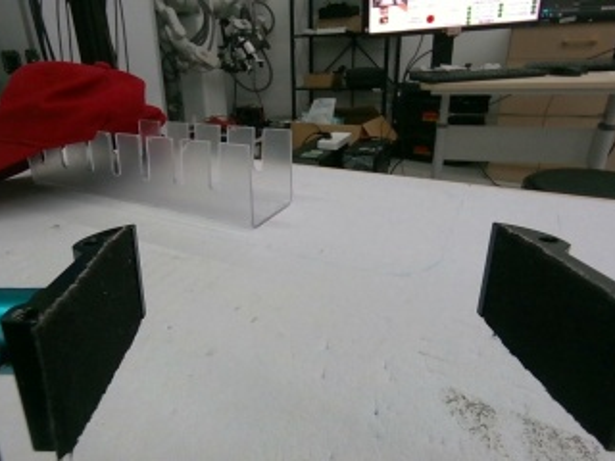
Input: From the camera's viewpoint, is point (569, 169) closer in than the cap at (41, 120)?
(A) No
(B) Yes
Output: (A)
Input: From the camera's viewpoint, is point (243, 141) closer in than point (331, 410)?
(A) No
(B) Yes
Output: (A)
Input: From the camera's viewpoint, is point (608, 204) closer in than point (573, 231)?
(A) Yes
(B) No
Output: (B)
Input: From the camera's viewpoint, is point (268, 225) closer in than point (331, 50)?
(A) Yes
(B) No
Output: (A)
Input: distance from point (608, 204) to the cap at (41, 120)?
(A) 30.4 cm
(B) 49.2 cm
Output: (B)
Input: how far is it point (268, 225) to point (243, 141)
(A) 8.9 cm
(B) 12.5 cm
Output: (A)
